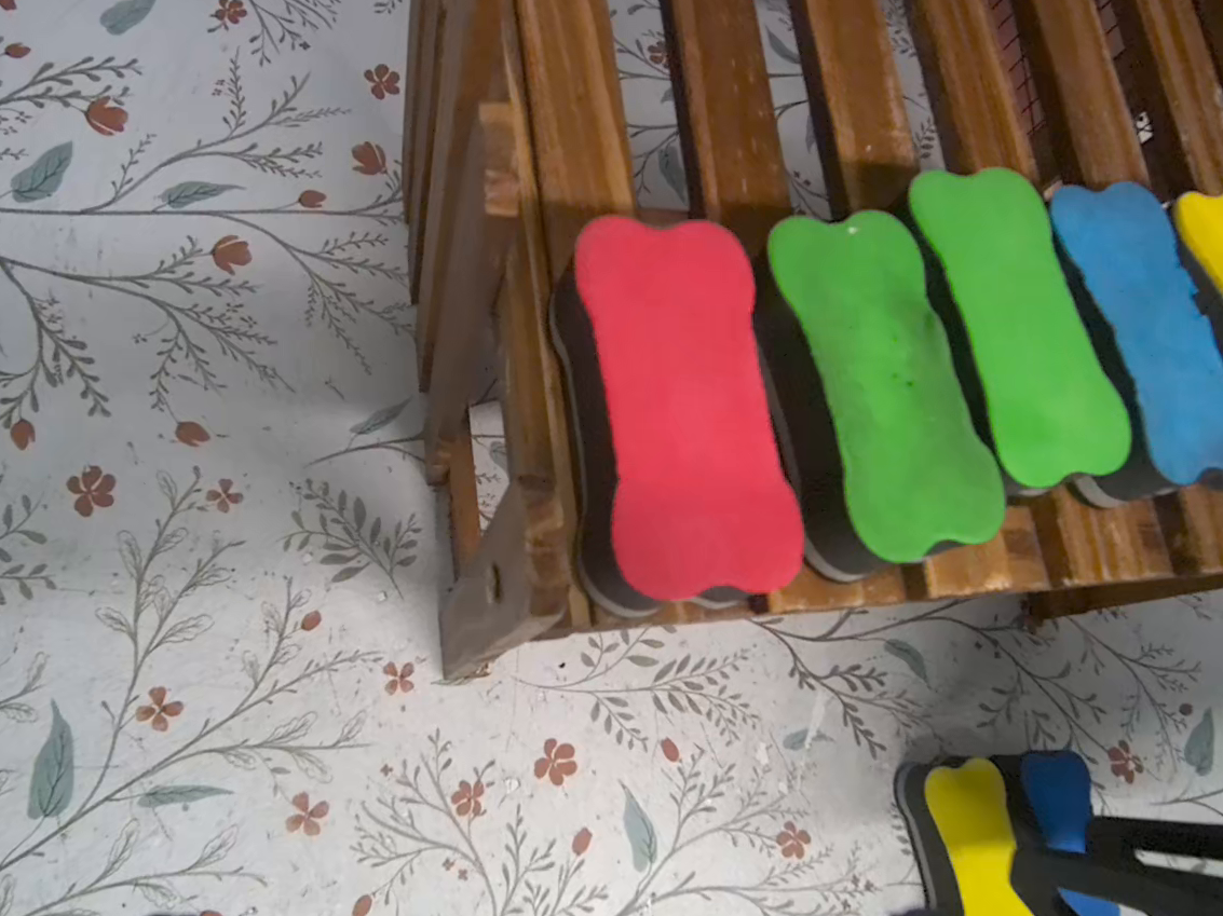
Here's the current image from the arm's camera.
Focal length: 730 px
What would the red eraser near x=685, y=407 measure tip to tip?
6.5 centimeters.
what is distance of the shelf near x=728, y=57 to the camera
18.2 centimeters.
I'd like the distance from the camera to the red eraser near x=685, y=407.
13.1 centimeters.
